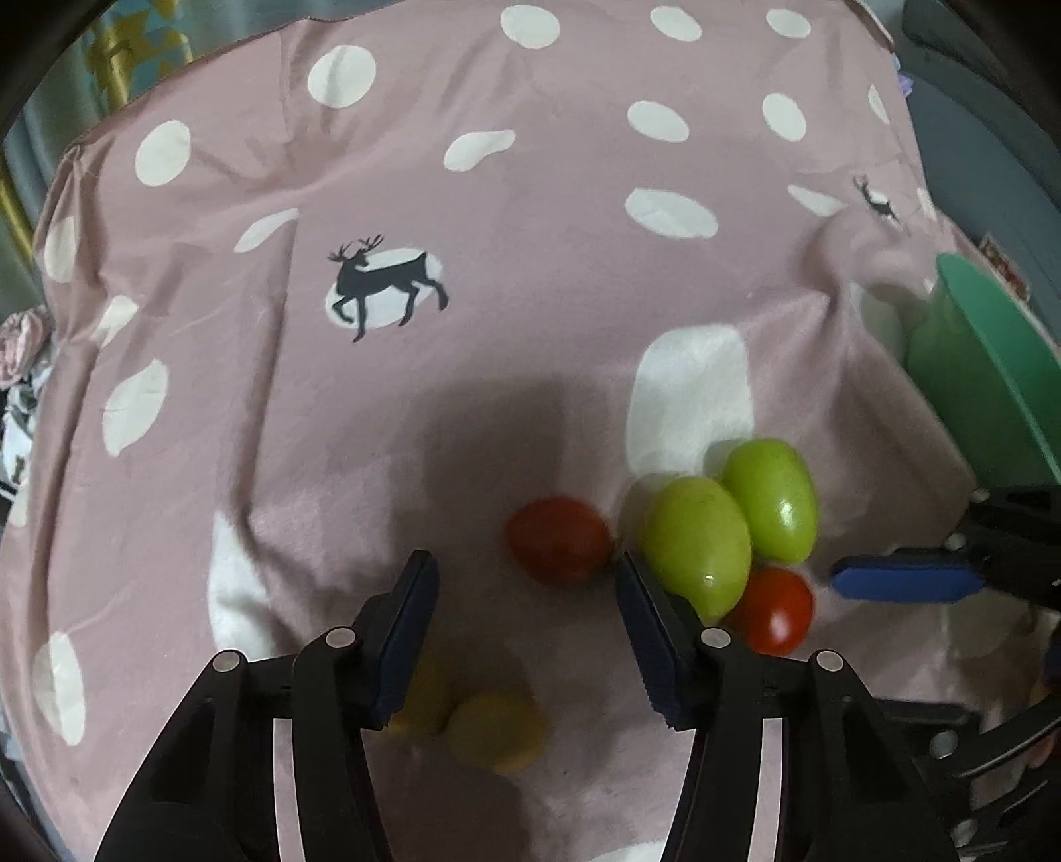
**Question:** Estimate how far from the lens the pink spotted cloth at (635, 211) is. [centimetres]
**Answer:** 23.6

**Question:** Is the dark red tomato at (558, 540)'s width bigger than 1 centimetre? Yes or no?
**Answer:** yes

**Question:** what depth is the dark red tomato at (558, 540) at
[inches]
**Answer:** 4.5

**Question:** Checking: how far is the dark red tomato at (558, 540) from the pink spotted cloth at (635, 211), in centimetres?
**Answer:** 23.3

